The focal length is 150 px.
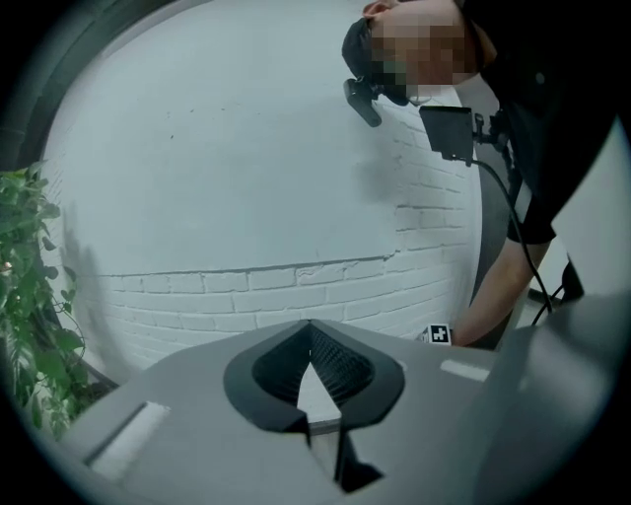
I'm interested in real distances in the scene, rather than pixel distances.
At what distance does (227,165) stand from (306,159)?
0.179 metres

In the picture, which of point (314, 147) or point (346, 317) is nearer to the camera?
point (314, 147)

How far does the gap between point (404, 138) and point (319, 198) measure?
0.314 m

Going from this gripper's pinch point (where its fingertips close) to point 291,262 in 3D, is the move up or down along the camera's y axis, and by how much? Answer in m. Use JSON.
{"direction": "up", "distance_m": 0.028}

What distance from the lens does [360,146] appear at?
31.1 centimetres

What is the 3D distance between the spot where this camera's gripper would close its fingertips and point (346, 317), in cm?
32.1

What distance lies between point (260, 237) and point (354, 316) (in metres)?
0.326

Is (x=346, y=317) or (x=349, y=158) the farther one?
(x=346, y=317)

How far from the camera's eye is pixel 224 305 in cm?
33.8

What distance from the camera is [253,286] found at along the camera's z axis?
0.340 metres

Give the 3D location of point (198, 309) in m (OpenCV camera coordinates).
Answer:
(-0.321, 0.158, 0.331)

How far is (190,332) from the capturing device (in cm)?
33.9

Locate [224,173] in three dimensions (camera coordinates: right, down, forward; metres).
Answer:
(-0.206, -0.177, 0.281)

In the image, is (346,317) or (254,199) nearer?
(254,199)

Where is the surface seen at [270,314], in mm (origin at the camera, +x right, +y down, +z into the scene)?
(-117, 161, 359)

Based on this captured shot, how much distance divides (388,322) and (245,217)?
0.504 meters

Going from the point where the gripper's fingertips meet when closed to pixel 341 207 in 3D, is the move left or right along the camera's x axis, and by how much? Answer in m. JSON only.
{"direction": "right", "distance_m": 0.051}

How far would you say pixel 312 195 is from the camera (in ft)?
1.044

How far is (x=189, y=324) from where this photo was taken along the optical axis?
0.334 metres

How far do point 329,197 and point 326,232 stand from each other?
0.079 metres

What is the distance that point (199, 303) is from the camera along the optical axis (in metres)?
0.328

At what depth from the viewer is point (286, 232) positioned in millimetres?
325

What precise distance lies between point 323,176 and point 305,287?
26.6 centimetres

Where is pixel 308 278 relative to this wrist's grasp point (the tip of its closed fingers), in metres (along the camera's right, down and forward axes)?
(-0.027, 0.012, 0.246)

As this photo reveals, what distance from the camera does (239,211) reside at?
0.302 meters
